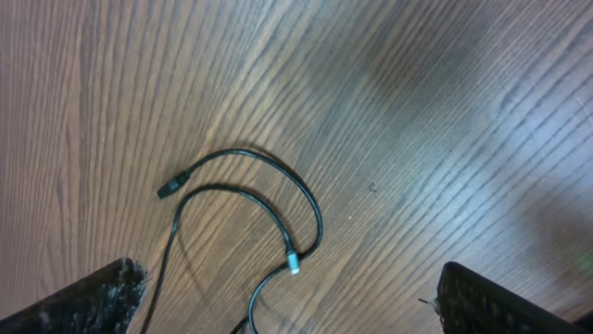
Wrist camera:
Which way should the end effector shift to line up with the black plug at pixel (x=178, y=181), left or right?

left

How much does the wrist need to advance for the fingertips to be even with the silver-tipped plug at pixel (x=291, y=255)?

~6.2 inches

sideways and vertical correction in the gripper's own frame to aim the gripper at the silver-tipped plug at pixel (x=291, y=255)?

0.1 inches left, 5.1 inches down

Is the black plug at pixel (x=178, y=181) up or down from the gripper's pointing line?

down

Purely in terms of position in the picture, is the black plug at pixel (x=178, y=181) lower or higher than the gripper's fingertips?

higher

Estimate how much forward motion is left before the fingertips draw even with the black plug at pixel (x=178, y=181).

~6.9 inches

